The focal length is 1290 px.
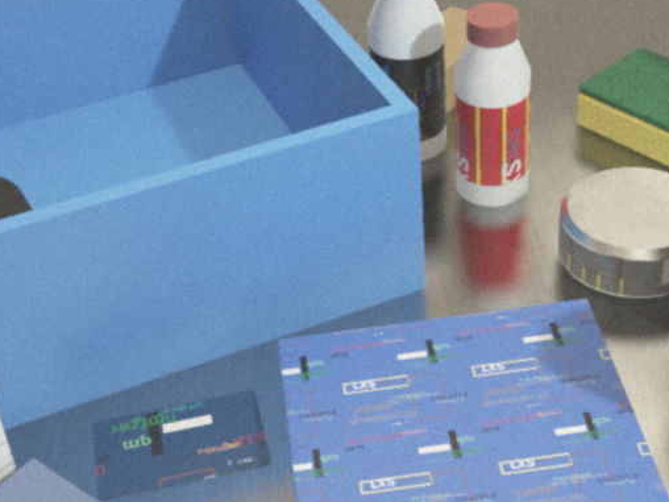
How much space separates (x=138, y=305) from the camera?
2.165 ft

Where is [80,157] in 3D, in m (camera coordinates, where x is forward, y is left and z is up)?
(0.862, 0.170, 0.063)

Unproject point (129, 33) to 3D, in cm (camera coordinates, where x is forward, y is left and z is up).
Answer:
(89.6, 14.3, 15.1)

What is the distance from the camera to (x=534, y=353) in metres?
0.657

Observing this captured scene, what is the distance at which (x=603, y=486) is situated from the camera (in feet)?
1.920

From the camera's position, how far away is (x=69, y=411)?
678 mm

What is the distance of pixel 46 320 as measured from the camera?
0.642 m

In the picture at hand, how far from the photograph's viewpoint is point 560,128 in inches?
33.53

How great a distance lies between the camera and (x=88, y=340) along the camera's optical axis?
660 mm

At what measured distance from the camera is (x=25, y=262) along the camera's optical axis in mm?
618

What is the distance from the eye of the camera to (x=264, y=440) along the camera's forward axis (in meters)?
0.650
